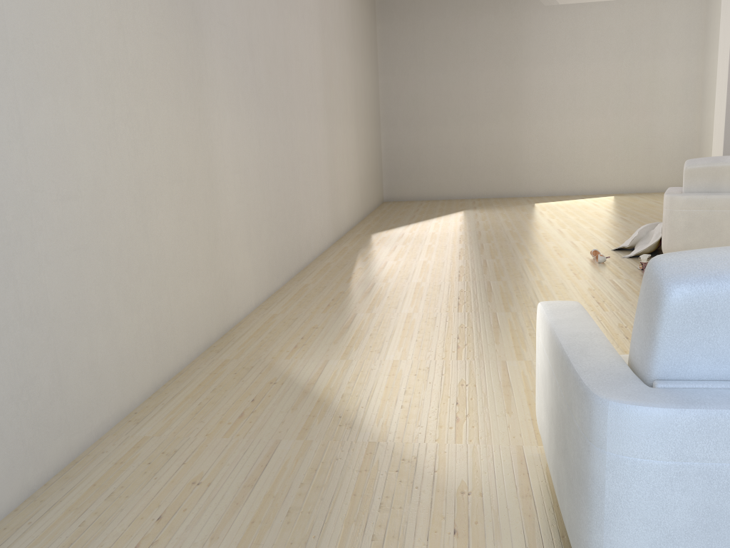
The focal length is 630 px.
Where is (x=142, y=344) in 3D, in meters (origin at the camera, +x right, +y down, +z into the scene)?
(-1.00, 0.32, 2.85)

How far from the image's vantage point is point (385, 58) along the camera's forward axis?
1114 cm

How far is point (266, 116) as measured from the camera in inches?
186

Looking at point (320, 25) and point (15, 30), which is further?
point (320, 25)

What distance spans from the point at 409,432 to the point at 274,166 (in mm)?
2978

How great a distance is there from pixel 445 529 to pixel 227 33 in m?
3.28

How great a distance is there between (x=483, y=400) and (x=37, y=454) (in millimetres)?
1705

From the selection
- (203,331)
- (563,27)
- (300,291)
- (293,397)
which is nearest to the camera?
(293,397)

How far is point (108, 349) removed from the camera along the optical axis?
258 centimetres

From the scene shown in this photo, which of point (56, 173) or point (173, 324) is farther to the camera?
point (173, 324)

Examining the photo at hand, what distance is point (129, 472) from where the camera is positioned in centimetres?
223

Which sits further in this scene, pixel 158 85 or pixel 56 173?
pixel 158 85

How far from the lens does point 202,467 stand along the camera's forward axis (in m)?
2.23

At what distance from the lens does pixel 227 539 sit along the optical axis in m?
1.82

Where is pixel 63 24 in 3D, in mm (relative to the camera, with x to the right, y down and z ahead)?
(-1107, -914, 2319)

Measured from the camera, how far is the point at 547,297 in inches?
170

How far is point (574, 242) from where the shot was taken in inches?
253

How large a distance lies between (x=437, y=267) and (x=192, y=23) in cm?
291

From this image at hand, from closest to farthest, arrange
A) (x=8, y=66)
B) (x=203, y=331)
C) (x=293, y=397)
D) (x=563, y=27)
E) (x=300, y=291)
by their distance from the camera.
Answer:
(x=8, y=66) → (x=293, y=397) → (x=203, y=331) → (x=300, y=291) → (x=563, y=27)

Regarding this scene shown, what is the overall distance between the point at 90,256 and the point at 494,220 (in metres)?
6.52

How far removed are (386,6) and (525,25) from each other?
2396 mm

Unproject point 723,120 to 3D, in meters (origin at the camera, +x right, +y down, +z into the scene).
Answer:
(4.45, -1.90, 7.84)

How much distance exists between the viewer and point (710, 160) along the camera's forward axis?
4.85 metres
